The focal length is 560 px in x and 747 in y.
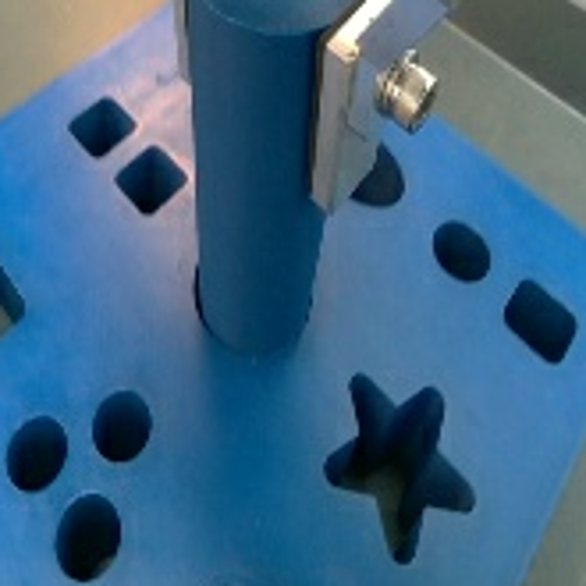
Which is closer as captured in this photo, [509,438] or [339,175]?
[339,175]

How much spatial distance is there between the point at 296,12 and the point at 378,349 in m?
0.110

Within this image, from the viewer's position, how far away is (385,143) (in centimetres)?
23.9

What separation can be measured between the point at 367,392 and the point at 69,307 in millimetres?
105

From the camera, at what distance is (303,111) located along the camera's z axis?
117 mm

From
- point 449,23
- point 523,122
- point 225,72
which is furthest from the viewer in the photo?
point 449,23

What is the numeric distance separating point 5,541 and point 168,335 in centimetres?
6.6

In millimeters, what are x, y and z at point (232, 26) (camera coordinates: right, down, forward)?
(-12, -38, 103)

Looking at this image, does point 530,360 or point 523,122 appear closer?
point 530,360

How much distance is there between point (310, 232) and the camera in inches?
5.82

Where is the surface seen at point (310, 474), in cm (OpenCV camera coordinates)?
(0.5, 4.1, 17.4)

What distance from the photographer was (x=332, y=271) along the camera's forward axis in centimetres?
20.7

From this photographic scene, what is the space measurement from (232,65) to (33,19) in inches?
10.88

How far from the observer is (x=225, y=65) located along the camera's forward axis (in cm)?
10.9

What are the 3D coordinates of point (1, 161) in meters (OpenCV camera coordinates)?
(-0.117, -0.039, 0.210)

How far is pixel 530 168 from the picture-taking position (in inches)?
12.49

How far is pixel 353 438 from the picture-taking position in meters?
0.181

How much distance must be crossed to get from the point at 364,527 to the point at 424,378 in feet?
0.147

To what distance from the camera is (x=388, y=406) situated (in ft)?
0.621

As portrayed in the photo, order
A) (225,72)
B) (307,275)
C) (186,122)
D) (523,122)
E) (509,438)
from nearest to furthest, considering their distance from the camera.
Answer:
(225,72) < (307,275) < (509,438) < (186,122) < (523,122)

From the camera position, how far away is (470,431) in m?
0.187

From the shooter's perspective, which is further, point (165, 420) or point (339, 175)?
point (165, 420)

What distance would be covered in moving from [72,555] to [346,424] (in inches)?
3.56
